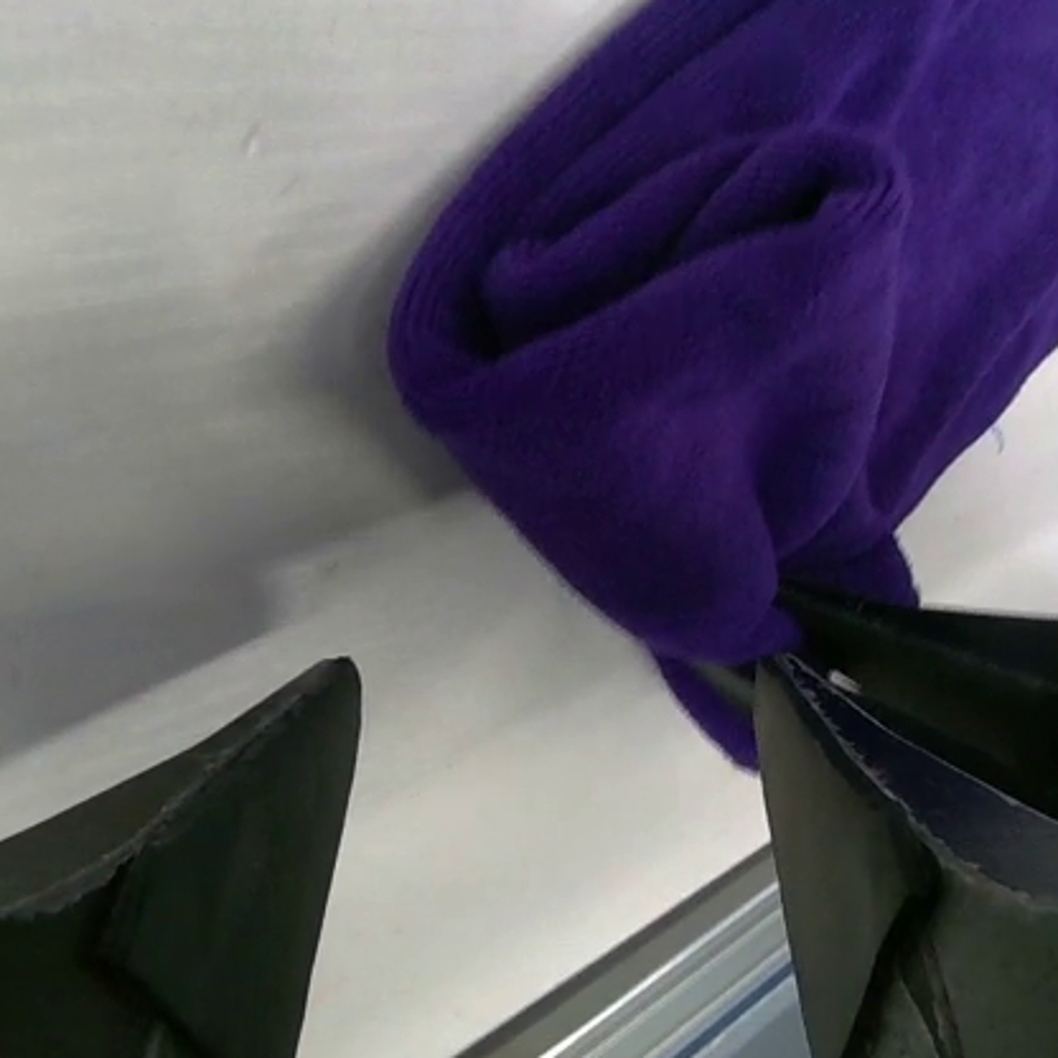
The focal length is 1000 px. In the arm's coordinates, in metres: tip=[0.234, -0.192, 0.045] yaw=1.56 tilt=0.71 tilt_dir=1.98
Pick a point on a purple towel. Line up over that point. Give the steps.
Purple towel: pixel (883, 204)
Spot straight below the gripper: (427, 549)
Gap right in the picture ≈ 0.051 m
Gap up in the picture ≈ 0.062 m
Picture right, in the arm's axes = (cos(yaw), sin(yaw)) = (cos(1.56), sin(1.56)) = (0.011, 1.000)
Picture up, in the arm's axes = (-sin(yaw), cos(yaw)) = (-1.000, 0.011)
Move = gap right × picture right + gap up × picture up = 0.051 × (0.011, 1.000) + 0.062 × (-1.000, 0.011) = (-0.061, 0.052) m
New position = tip + move = (0.234, -0.192) + (-0.061, 0.052) = (0.173, -0.140) m
Distance to move = √((-0.061)² + 0.052²) = 0.080 m
Lined up before the move (within 0.02 m)? 0.080 ≥ 0.02, so no
